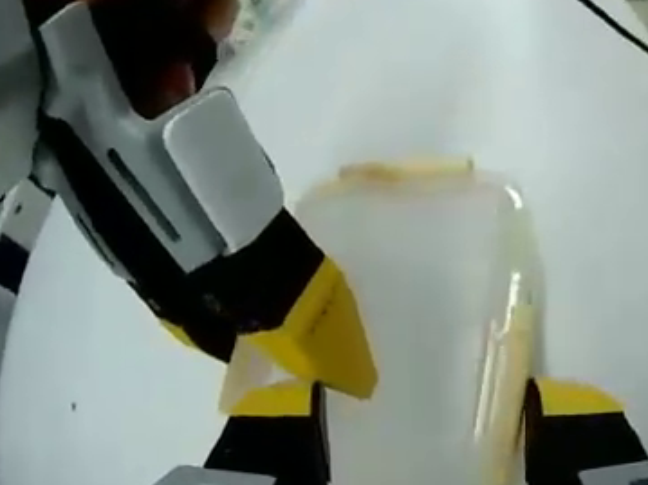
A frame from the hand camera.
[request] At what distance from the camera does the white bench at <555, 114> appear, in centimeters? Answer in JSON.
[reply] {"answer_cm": 21.0}
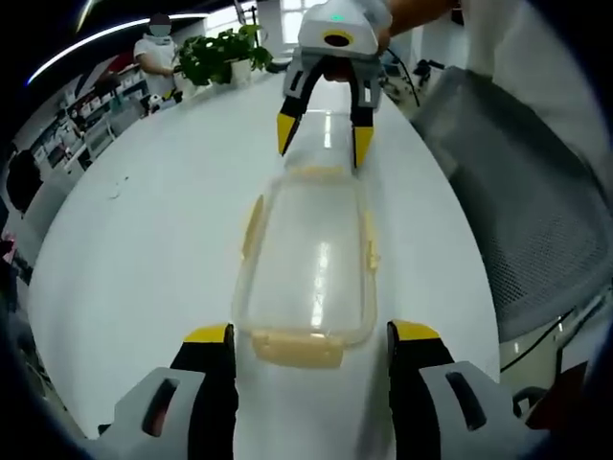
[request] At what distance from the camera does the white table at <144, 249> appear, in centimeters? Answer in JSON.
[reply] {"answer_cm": 18.7}
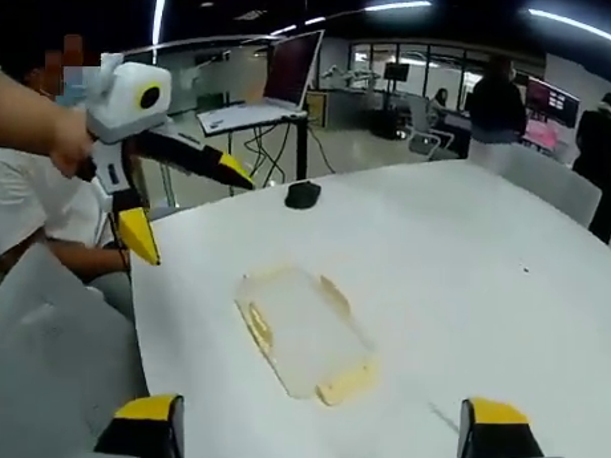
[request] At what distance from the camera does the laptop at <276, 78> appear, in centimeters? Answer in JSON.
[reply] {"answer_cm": 81.5}
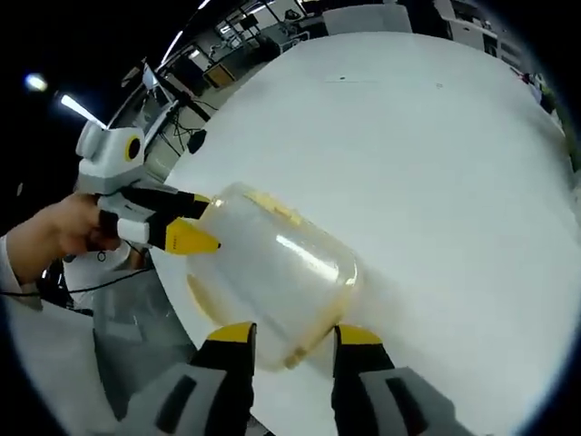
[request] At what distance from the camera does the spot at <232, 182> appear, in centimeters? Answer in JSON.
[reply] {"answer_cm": 33.2}
